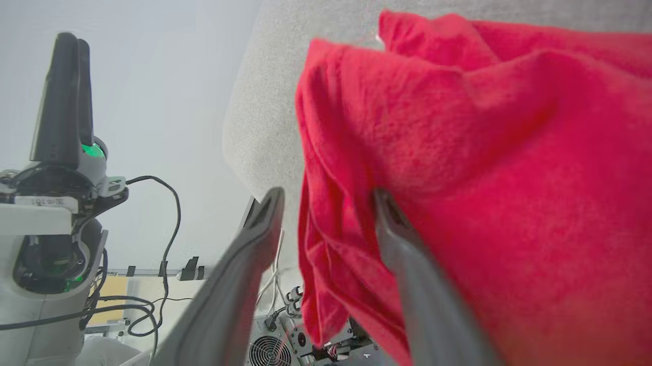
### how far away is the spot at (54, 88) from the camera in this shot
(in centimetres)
15.0 cm

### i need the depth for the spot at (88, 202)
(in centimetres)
17.9 cm

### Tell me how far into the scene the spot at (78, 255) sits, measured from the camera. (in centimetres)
20.8 cm

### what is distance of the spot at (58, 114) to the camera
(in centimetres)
15.3 cm

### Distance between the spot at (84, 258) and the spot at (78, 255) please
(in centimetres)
0.7 cm

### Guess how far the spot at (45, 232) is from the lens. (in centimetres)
15.8 cm

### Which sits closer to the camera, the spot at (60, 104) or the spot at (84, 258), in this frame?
The spot at (60, 104)

